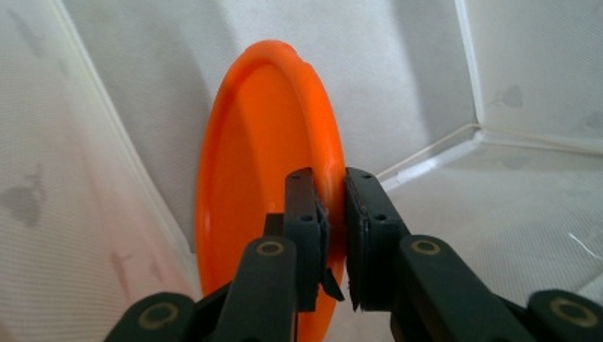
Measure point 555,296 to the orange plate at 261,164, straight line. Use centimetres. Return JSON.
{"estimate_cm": 15.5}
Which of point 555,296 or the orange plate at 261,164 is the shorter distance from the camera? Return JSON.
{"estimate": "point 555,296"}
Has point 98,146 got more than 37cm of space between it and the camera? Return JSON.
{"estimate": false}
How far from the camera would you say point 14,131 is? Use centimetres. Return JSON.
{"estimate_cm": 9.5}
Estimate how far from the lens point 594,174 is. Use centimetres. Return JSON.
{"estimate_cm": 19.2}
